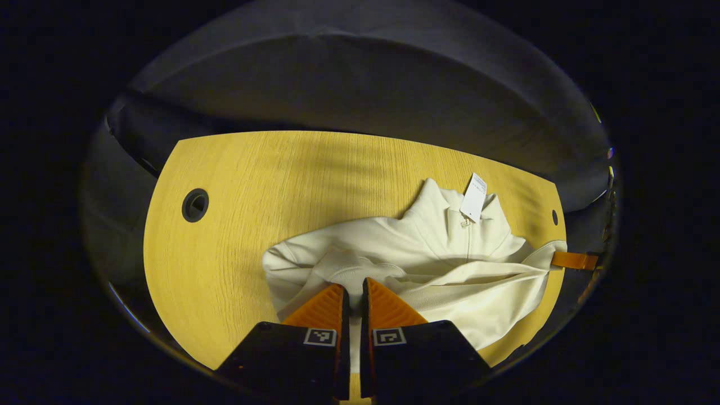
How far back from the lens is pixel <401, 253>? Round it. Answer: about 18cm
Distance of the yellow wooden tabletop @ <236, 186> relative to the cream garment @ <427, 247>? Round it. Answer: about 26cm
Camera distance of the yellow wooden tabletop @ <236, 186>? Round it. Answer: about 20cm
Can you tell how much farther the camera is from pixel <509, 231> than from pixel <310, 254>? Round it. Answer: about 6cm
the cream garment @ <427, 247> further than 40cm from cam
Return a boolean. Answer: false
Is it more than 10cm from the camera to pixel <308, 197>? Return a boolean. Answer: true
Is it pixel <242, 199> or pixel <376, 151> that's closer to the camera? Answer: pixel <242, 199>
